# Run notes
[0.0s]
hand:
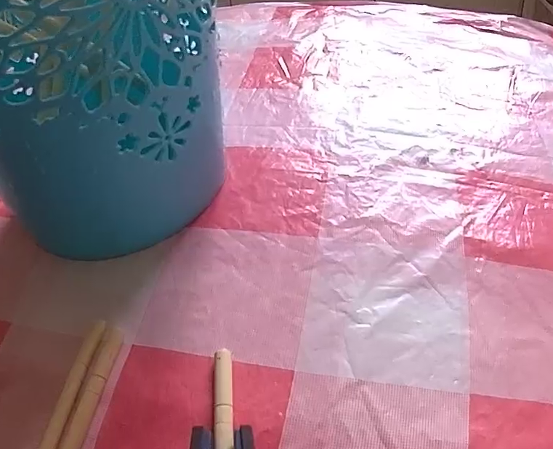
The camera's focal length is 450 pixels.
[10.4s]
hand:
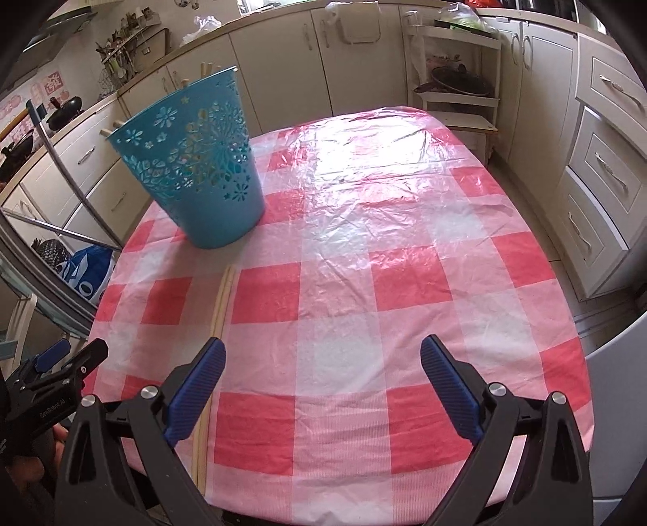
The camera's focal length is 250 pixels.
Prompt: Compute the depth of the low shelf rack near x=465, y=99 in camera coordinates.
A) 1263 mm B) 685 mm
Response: B) 685 mm

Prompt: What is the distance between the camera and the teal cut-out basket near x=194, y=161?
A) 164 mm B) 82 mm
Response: A) 164 mm

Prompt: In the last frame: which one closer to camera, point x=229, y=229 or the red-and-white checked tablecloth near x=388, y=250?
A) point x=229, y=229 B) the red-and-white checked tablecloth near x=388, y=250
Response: B) the red-and-white checked tablecloth near x=388, y=250

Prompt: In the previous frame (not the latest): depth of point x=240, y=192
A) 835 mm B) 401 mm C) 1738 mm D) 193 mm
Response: D) 193 mm

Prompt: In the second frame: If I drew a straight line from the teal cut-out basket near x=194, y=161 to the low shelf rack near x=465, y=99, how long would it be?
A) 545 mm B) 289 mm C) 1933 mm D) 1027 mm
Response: D) 1027 mm

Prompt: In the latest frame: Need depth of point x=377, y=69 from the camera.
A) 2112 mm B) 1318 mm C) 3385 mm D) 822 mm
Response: D) 822 mm

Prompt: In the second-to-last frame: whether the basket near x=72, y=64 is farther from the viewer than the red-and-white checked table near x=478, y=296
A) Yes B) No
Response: B) No

